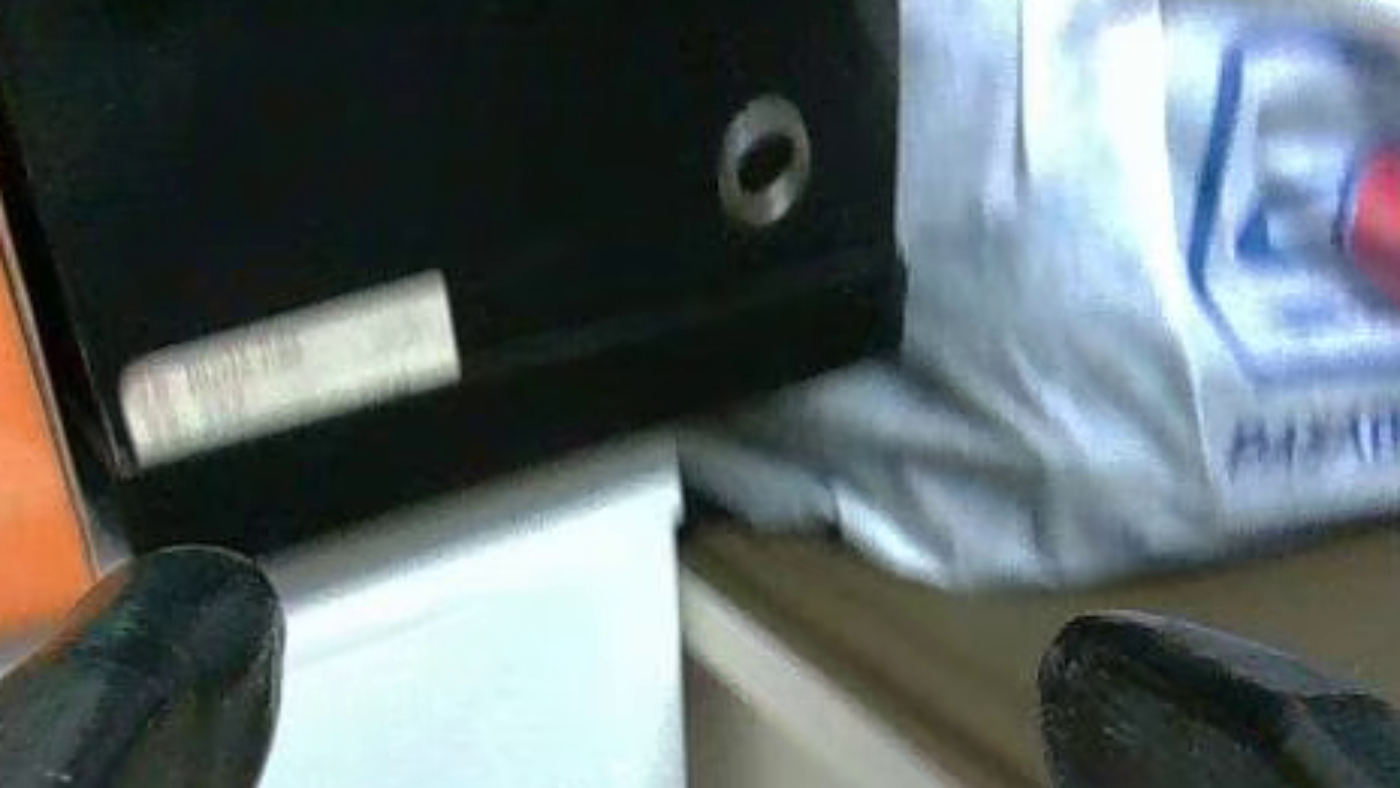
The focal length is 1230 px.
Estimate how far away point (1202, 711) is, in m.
0.080
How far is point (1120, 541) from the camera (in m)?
0.371
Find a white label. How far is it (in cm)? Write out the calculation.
Position in the image: (378, 345)
Edges: (126, 415), (452, 325)
Size in the image = √((452 - 126)² + (415 - 325)²) = 338 px
Actual size ≈ 7.2 cm
Distance from the camera = focal length · actual size / size in the image = 1230 · 7.2 / 338 = 26.2 cm
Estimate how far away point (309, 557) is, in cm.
29.9
